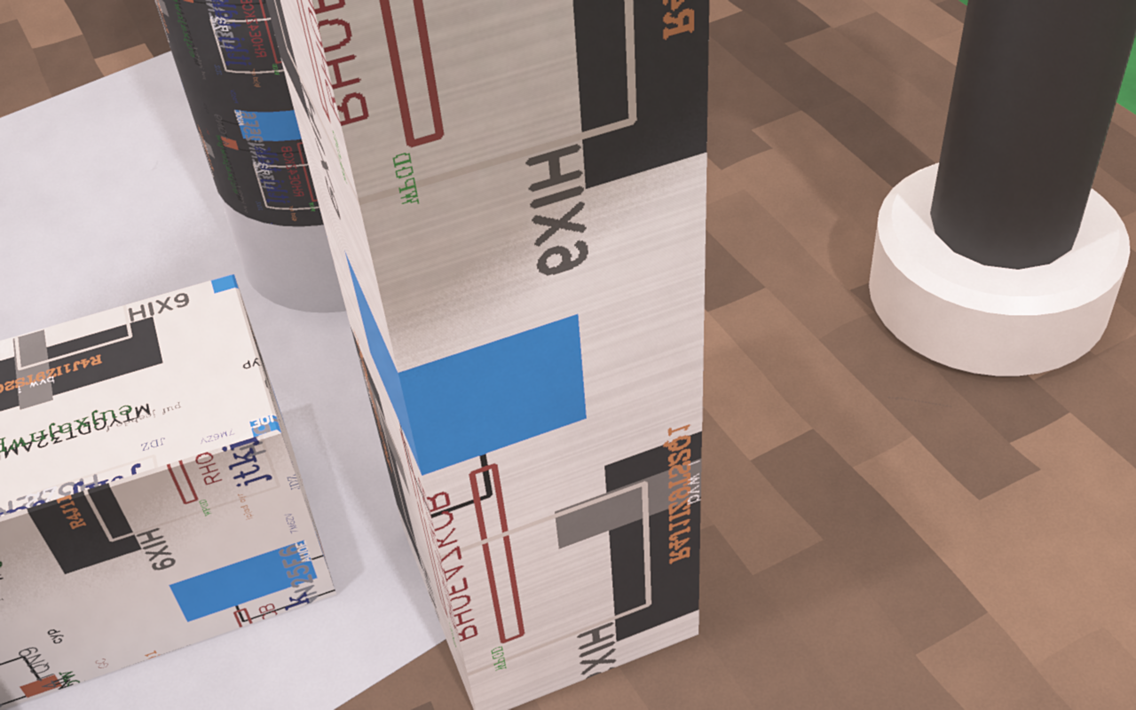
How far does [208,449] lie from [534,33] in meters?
0.158

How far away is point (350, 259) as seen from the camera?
26.5 cm

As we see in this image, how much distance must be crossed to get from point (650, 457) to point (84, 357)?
0.158m

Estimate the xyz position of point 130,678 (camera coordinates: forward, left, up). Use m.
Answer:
(0.357, 0.122, -0.090)

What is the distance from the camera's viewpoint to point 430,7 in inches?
7.69

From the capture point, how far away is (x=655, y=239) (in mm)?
247

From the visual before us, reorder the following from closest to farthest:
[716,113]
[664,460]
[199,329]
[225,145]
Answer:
1. [664,460]
2. [199,329]
3. [225,145]
4. [716,113]

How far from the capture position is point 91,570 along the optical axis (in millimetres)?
328

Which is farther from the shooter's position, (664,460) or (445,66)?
(664,460)

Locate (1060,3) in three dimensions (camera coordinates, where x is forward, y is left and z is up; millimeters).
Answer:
(334, -128, 92)

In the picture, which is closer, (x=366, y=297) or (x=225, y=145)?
(x=366, y=297)

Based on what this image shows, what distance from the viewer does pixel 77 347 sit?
1.133 feet

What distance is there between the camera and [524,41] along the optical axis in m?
0.206

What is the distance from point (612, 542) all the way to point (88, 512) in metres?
0.129

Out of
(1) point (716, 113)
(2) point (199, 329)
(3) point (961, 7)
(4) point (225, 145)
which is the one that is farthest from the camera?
(3) point (961, 7)

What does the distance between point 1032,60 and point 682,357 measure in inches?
5.89

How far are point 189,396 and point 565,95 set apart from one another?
0.159 meters

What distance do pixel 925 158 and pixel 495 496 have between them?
0.940 feet

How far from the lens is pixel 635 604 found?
332 mm

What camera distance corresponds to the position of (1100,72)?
34.9 centimetres

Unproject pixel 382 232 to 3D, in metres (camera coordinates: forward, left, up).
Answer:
(0.220, 0.032, 0.021)

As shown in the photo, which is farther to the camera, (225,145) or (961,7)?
(961,7)

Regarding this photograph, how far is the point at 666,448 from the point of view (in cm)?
29.2
